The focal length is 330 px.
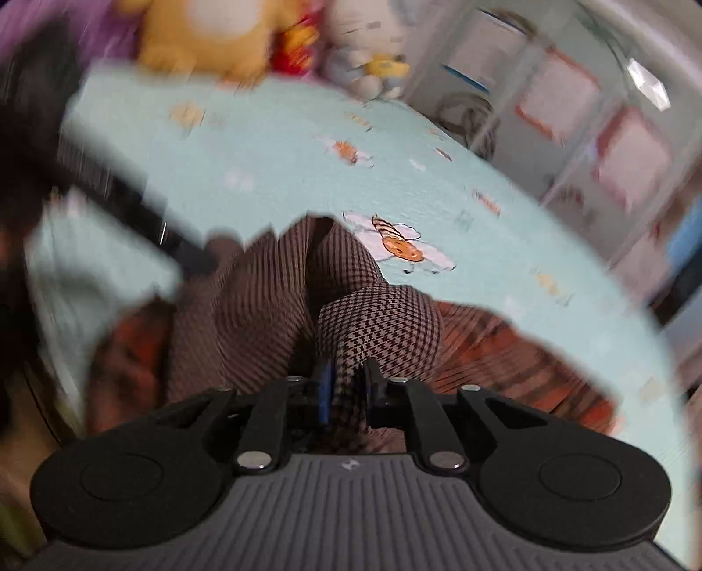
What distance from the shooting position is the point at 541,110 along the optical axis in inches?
70.25

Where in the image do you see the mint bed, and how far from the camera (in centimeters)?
(272, 167), 50.7 centimeters

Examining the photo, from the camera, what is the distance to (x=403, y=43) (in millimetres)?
1255

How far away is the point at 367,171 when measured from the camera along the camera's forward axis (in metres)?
0.663

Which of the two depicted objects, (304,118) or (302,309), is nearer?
(302,309)

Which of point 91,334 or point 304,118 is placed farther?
point 304,118

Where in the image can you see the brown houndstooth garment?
[377,325]

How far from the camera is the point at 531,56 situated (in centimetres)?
164.4

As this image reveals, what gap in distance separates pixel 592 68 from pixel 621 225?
1.143 m

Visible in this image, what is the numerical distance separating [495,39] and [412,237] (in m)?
2.315

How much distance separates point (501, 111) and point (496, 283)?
80.73 inches

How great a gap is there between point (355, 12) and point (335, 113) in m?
0.609

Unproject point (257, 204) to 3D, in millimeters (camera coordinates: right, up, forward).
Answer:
(-129, 114, 420)

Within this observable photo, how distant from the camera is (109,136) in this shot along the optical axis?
0.370 metres

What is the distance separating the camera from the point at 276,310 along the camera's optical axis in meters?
0.202

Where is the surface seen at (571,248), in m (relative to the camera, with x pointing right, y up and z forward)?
(0.892, 0.166, 1.125)

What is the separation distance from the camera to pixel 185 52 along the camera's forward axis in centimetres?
59.4

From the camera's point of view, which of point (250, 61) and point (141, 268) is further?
point (250, 61)

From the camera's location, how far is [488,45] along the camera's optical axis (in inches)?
70.12
